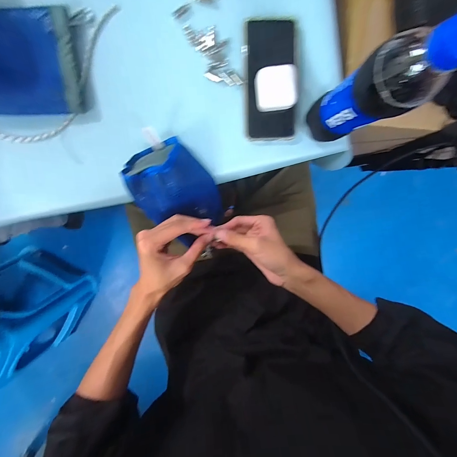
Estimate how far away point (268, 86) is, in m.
0.358
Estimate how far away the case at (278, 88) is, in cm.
35.7
